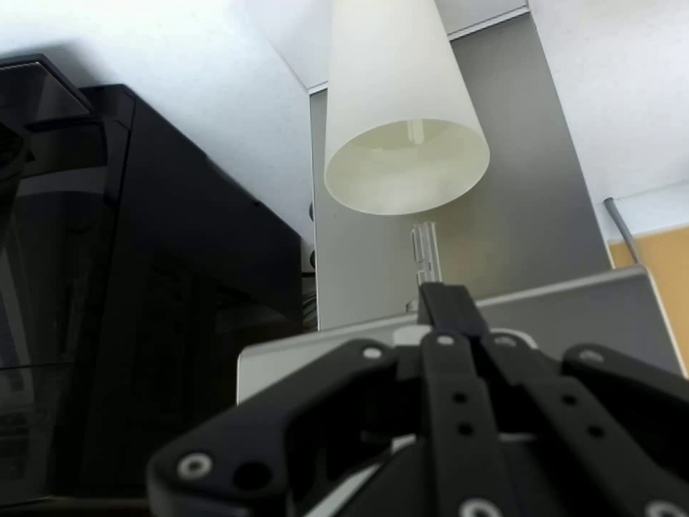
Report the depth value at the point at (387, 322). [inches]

It's roughly 8.9 in from the lens.

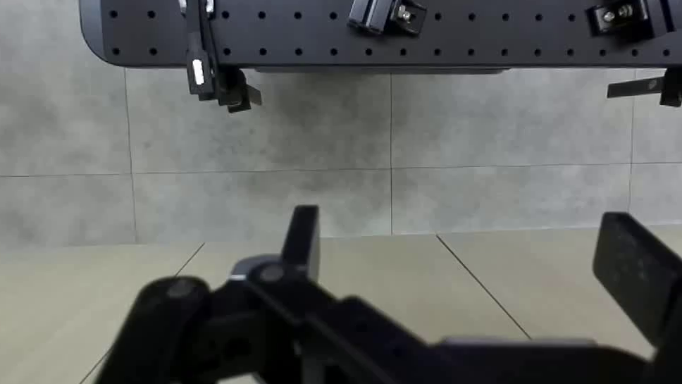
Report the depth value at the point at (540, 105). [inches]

It's roughly 41.2 in from the lens.

